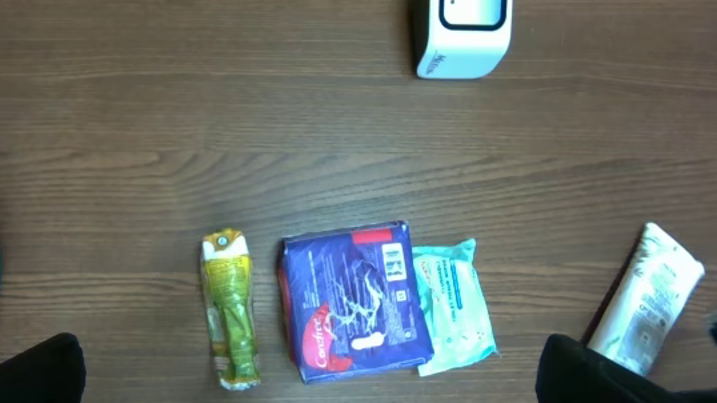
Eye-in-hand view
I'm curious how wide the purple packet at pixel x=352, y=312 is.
0.119 meters
